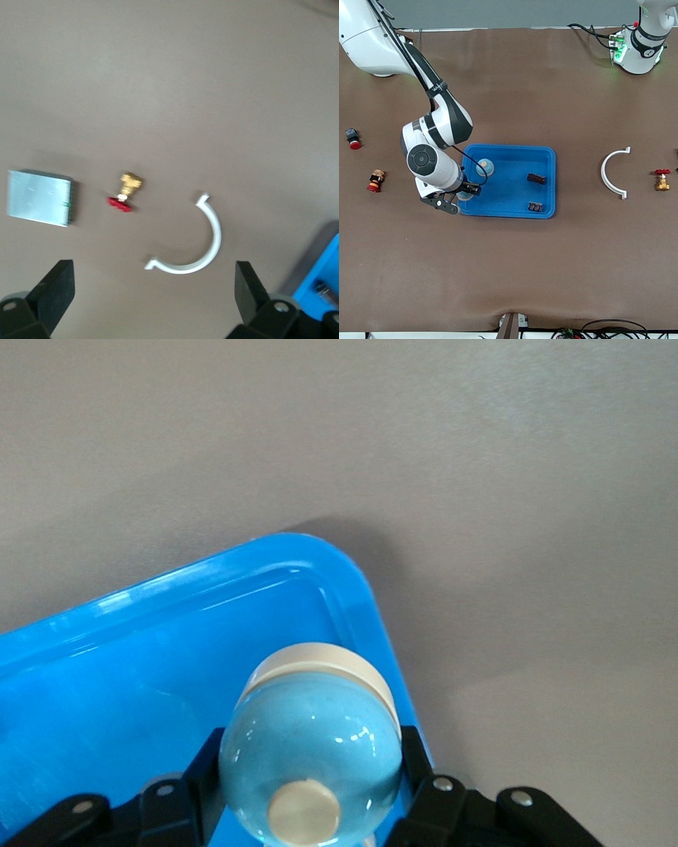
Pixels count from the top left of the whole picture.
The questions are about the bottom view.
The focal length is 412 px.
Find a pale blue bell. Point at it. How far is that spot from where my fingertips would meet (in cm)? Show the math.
Where the fingertips would meet: pixel (314, 744), depth ≈ 16.4 cm
Pale blue bell: pixel (308, 747), depth ≈ 11.2 cm
Forward = object depth - fingertip depth = 11.2 - 16.4 = -5.2 cm
Right of the fingertips ≈ 0.2 cm
Down from the fingertips ≈ -1.8 cm
Total distance = √(forward² + right² + down²) = √((-5.2)² + 0.2² + (-1.8)²) = 5.5 cm
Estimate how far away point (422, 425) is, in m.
0.182
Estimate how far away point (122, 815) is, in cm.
10.9
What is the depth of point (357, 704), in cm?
12.0
